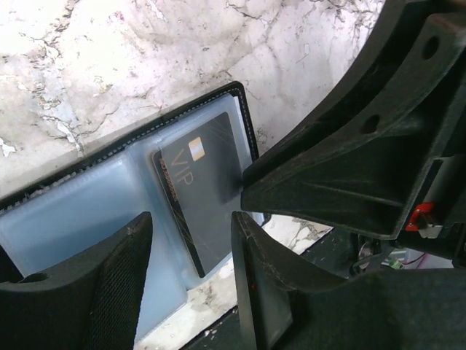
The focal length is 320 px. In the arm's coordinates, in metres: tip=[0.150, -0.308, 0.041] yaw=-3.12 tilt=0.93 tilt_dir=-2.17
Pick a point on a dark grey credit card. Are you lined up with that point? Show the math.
Dark grey credit card: at (196, 162)
Where the gripper would land if it went straight down: (166, 208)
Error right in the picture ≈ 0.019 m
Error up in the picture ≈ 0.024 m
Picture right, in the arm's axes = (cos(yaw), sin(yaw)) = (cos(-3.12), sin(-3.12)) = (-1.000, -0.022)
Picture up, in the arm's axes = (-sin(yaw), cos(yaw)) = (0.022, -1.000)
Move = error right * picture right + error up * picture up = 0.019 * (-1.000, -0.022) + 0.024 * (0.022, -1.000) = (-0.018, -0.024) m
Target = tip + move = (0.150, -0.308) + (-0.018, -0.024) = (0.132, -0.332) m
Distance to move = sqrt((-0.018)^2 + (-0.024)^2) = 0.030 m
Lined up (within 0.02 m)? 0.030 >= 0.02, so no
